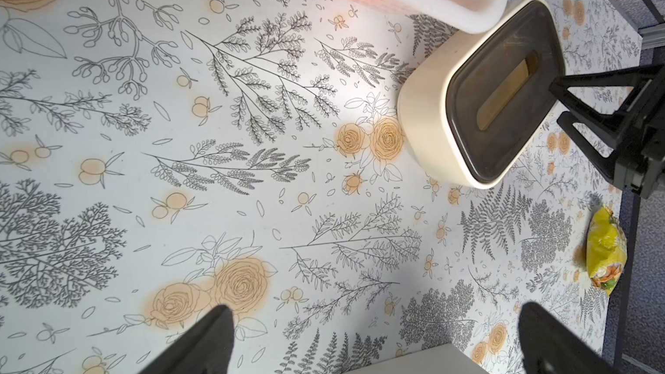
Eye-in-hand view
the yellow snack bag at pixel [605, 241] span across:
7.3 cm
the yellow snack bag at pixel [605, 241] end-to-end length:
14.3 cm
